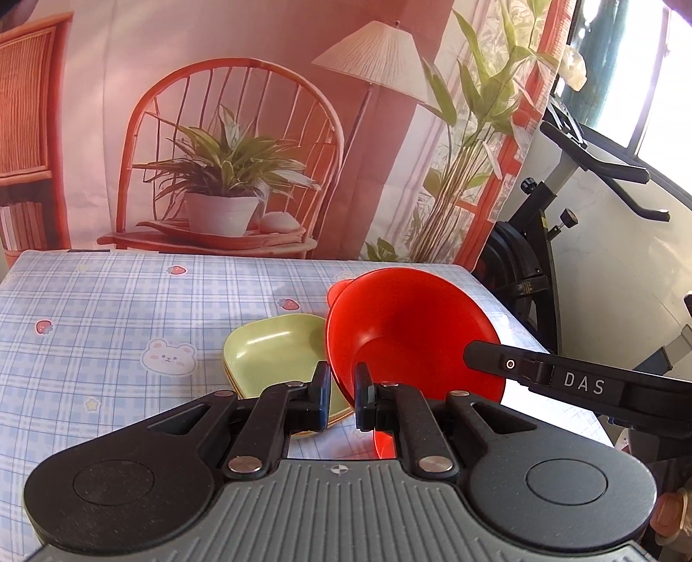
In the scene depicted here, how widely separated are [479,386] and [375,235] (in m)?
0.60

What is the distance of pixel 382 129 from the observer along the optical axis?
1.861 ft

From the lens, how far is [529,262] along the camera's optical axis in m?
0.84

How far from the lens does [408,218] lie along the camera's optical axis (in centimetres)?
74.2

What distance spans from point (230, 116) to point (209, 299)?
306 millimetres

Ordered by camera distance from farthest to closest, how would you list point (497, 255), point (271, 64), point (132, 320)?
point (497, 255) → point (271, 64) → point (132, 320)

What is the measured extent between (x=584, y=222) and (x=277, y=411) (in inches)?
48.76

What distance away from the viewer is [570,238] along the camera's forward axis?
3.110 ft

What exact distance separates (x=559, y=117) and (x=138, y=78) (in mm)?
1028

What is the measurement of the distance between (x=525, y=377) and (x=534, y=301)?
0.86 metres

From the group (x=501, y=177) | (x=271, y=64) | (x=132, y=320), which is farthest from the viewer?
(x=501, y=177)

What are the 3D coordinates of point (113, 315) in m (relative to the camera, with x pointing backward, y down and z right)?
(-0.345, 0.030, -0.292)

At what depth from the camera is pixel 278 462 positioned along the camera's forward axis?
2.40 inches

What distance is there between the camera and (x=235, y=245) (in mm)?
625

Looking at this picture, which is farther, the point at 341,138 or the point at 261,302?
the point at 341,138

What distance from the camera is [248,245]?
2.089 ft

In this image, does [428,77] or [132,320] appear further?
[428,77]

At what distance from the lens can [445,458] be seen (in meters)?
0.06

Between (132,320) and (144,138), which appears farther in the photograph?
(144,138)

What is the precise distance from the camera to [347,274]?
0.57 meters

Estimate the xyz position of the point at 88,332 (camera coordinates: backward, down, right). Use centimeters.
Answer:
(-31.0, 4.9, -31.1)

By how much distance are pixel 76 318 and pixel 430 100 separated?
2.336 ft

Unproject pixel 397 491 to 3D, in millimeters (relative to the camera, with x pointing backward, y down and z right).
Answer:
(-51, 37, 11)
